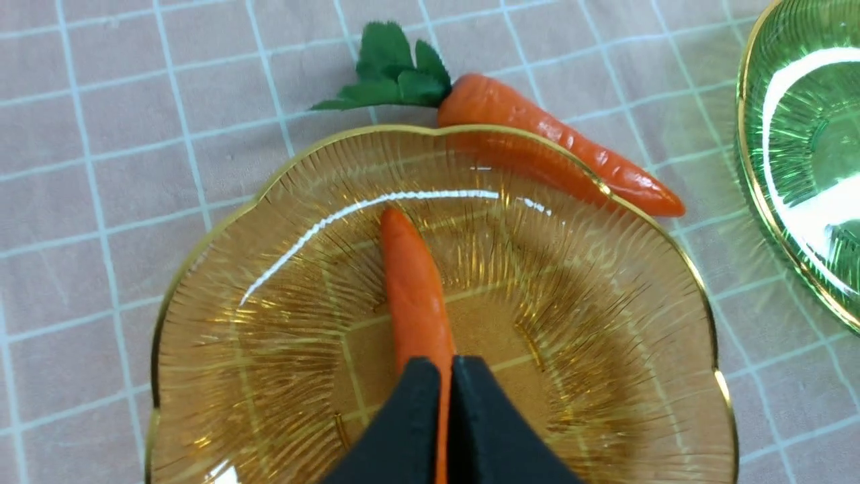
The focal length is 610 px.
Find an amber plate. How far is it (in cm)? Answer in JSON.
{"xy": [580, 310], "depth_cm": 29.6}
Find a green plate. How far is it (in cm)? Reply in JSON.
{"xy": [798, 83], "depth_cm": 35.3}
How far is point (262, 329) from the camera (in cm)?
26.8
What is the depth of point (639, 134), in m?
0.338
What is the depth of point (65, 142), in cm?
29.7
